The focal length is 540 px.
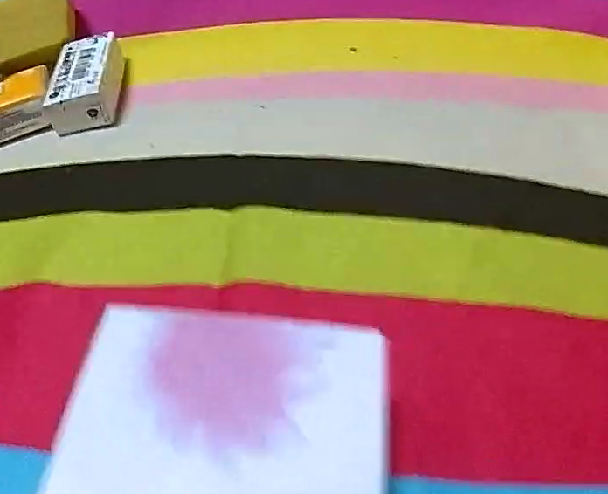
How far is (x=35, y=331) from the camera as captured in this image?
0.16m

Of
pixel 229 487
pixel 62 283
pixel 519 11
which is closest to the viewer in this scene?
pixel 229 487

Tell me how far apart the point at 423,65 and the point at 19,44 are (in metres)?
0.22

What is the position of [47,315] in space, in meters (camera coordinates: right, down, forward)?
(-0.086, 0.020, 0.166)

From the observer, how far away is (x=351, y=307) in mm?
168

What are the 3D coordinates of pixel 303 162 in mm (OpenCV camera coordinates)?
(1, -36, 231)

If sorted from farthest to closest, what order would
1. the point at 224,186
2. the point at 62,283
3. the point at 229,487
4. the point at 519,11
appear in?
the point at 519,11 → the point at 224,186 → the point at 62,283 → the point at 229,487

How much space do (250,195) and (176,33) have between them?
15.6cm

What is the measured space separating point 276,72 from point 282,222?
0.404 feet

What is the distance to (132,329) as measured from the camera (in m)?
0.12

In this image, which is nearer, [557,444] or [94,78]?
[557,444]

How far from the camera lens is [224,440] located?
0.327ft

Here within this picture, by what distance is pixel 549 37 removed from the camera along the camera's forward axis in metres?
0.28

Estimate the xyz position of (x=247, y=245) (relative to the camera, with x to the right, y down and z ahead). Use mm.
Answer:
(-20, 0, 190)

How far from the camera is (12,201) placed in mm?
219

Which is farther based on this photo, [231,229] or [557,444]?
[231,229]

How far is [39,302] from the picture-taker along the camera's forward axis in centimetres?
17.1

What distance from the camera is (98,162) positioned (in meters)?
0.24

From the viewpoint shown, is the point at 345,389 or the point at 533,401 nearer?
the point at 345,389

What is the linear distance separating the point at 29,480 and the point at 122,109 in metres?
0.21

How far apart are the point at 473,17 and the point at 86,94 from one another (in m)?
0.22

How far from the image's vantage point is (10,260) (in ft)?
0.62

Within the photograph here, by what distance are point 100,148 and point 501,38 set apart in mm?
229
